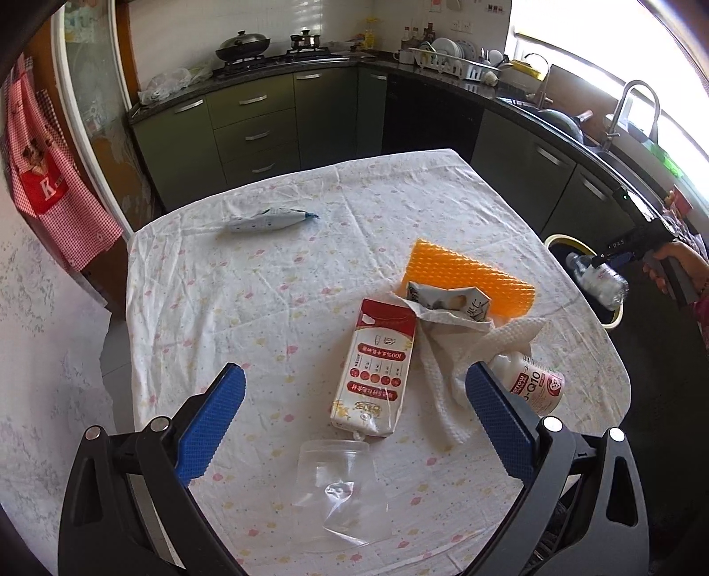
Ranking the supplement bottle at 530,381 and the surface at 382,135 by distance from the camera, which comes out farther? surface at 382,135
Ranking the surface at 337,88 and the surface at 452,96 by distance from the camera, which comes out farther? surface at 337,88
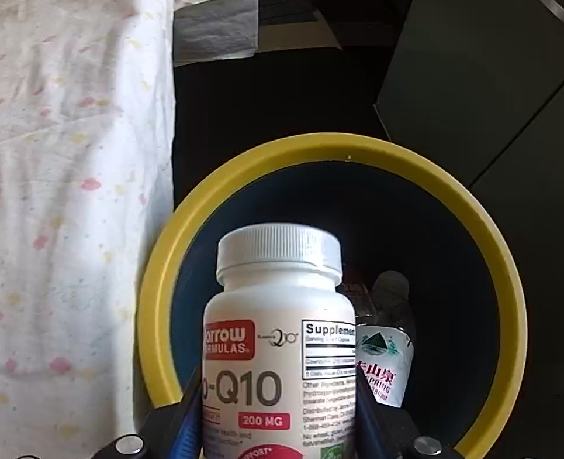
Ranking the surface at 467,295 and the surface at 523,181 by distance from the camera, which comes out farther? surface at 523,181
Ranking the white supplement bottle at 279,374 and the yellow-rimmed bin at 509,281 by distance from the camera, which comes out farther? yellow-rimmed bin
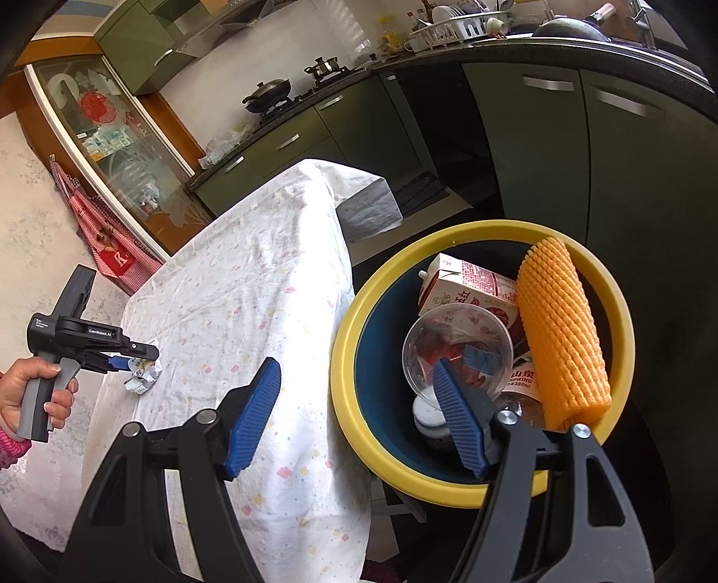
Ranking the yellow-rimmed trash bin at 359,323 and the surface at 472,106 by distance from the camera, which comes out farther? surface at 472,106
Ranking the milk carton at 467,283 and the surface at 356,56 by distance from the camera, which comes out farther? surface at 356,56
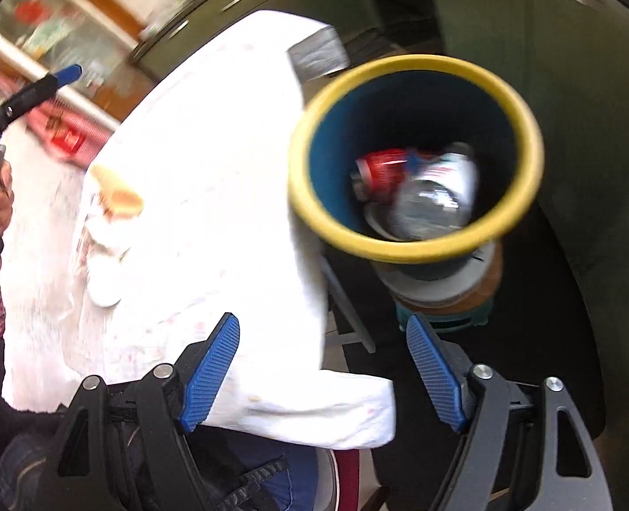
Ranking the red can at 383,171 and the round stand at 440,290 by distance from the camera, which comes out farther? round stand
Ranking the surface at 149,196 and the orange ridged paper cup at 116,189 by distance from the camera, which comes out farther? surface at 149,196
